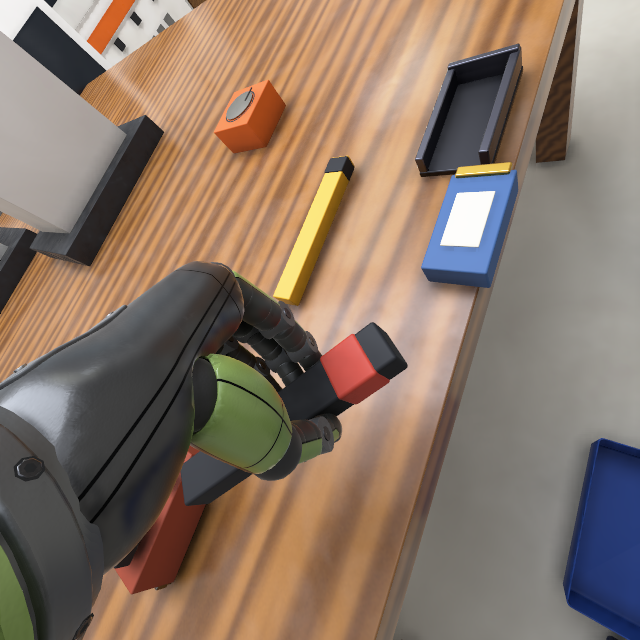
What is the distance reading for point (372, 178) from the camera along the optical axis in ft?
1.450

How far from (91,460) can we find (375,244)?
37.3cm

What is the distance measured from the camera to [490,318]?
1.114 meters

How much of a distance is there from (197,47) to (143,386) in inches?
55.54

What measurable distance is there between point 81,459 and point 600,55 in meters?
1.930

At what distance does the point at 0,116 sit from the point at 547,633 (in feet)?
5.678

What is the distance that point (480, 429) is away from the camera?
3.317ft

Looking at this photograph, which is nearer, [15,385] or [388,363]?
[15,385]

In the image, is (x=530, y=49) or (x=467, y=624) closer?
(x=530, y=49)

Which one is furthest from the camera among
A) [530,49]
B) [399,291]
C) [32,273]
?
[32,273]

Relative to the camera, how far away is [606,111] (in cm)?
116.4

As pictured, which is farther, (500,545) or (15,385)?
(500,545)

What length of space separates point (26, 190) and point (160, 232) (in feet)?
1.213

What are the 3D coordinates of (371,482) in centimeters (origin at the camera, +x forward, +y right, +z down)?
(30.0, 4.7, 14.8)

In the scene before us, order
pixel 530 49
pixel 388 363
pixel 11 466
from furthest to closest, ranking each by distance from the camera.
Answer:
pixel 530 49, pixel 388 363, pixel 11 466

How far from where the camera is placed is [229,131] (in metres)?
0.612

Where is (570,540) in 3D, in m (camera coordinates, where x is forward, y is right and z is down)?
(0.823, 0.626, 0.551)

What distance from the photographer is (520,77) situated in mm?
371

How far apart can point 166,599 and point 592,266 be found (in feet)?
4.237

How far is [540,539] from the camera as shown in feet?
2.795

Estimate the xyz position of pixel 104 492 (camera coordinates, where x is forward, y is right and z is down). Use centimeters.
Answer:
(6.2, -4.0, 3.2)

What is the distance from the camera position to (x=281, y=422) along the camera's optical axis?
4.41 inches

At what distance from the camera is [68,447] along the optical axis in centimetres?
6.1
